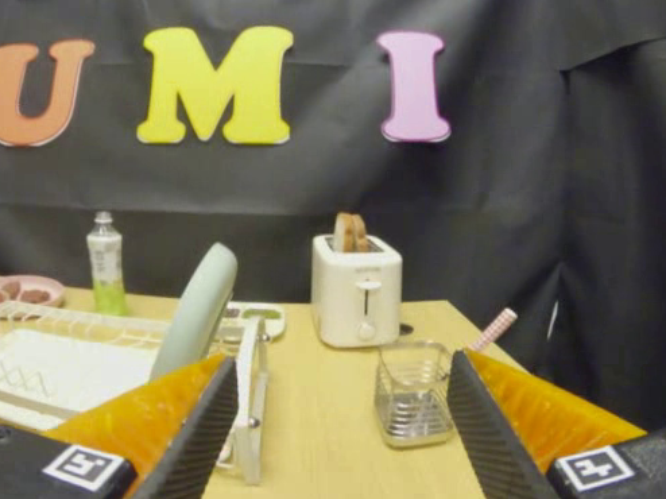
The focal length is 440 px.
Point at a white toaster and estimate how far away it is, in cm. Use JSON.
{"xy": [356, 289], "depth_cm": 63.8}
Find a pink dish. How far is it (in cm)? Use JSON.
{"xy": [15, 290], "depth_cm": 65.3}
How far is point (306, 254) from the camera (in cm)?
96.6
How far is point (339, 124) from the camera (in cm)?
98.0
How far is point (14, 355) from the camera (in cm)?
42.5
